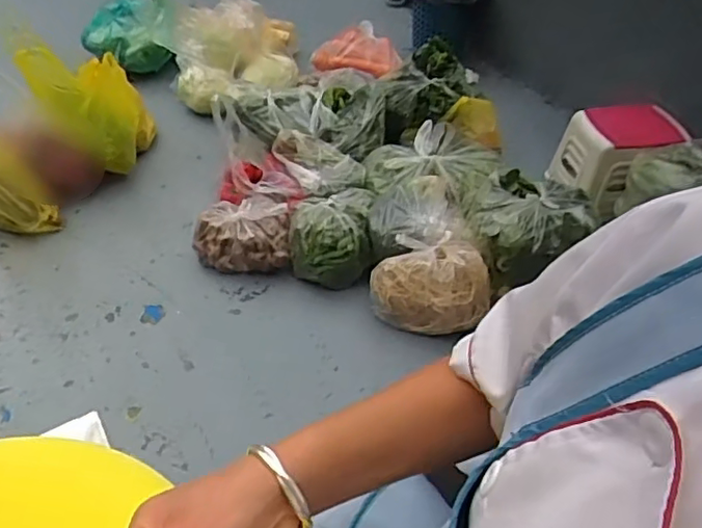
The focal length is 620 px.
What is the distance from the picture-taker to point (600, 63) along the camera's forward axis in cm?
183.0

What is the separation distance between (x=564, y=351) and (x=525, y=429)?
48mm

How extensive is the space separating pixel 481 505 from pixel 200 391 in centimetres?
111.6

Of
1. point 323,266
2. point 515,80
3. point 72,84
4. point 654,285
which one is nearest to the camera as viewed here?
point 654,285

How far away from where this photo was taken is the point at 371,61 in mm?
2044

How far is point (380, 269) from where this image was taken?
4.707ft

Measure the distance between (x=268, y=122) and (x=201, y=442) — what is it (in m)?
0.932

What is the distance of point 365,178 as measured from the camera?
5.511 feet

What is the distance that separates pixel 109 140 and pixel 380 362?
978mm

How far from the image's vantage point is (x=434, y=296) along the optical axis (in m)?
1.384

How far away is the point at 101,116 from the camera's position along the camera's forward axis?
5.609 feet

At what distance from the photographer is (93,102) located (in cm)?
170.2

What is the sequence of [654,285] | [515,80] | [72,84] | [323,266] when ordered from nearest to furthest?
[654,285] < [323,266] < [72,84] < [515,80]

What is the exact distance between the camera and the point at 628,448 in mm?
257

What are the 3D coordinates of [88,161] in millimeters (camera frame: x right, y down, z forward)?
(-719, -281, 1695)

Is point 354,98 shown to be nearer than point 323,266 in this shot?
No

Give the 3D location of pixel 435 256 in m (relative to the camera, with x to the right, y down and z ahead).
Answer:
(0.193, -0.018, 1.407)

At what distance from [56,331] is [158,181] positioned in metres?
0.575

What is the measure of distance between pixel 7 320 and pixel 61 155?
468mm

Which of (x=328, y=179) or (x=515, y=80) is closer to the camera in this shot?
(x=328, y=179)

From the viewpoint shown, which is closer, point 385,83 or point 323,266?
point 323,266

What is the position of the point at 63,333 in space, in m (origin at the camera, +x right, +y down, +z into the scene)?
(-0.663, 0.160, 1.427)

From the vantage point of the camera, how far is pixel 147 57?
2.147 metres
